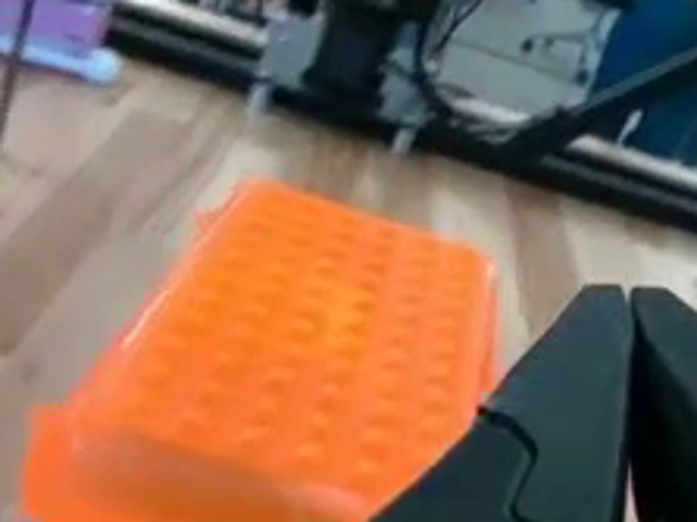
Q: Checking: how far is the surface at (85, 104) from my camera right now? [cm] Return JSON.
A: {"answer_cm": 67.0}
Q: How far away does the surface at (220, 392) sit from the point where this was shot? [cm] Return JSON.
A: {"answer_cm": 31.9}
Q: Could you estimate how far the surface at (267, 117) is from the camera? [cm] Return JSON.
A: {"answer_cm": 74.0}
Q: Between the surface at (135, 451) and the surface at (189, 148), which is nearer the lens? Return JSON.
A: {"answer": "surface at (135, 451)"}
Q: Along the viewing direction, how far away is the surface at (351, 157)? [cm] Return JSON.
A: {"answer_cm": 72.1}
Q: At what distance from the camera does the surface at (82, 4) appear? [cm] Return JSON.
A: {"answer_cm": 69.2}
